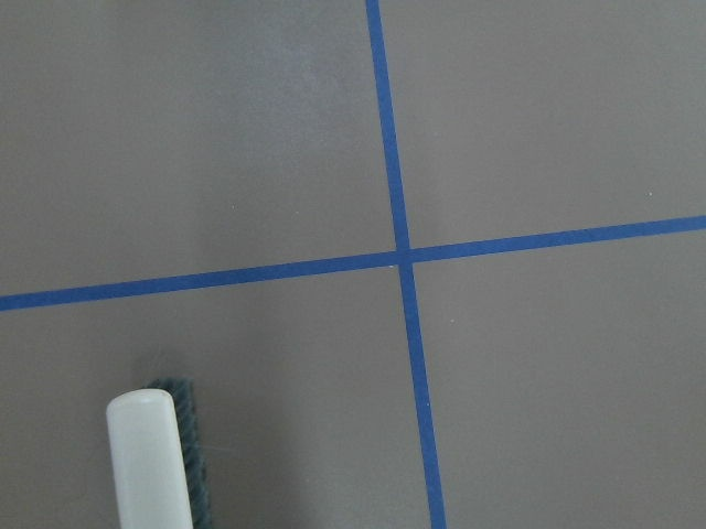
(1) depth of the spot at pixel column 172, row 477
I need it in meters. Round it.
Solution: Approx. 0.28 meters.
(2) What's the distance to the spot at pixel column 195, row 132 from the camera position? I need it in meters. Round it.
Solution: Approx. 0.36 meters.
(3) how far away is the spot at pixel column 174, row 19 from the camera in this shot
I need it in meters. Round it.
Solution: Approx. 0.37 meters.
(4) What depth does the camera see the spot at pixel column 519, row 147 at? I need it in meters. Round it.
Solution: Approx. 0.37 meters.
(5) What distance separates the spot at pixel column 660, row 271 from the camera? I need it in meters. Round it.
Solution: Approx. 0.36 meters.
(6) Kindly provide the distance between the spot at pixel column 172, row 477 and the spot at pixel column 519, row 147. I need it in meters. Round it.
Solution: Approx. 0.31 meters.
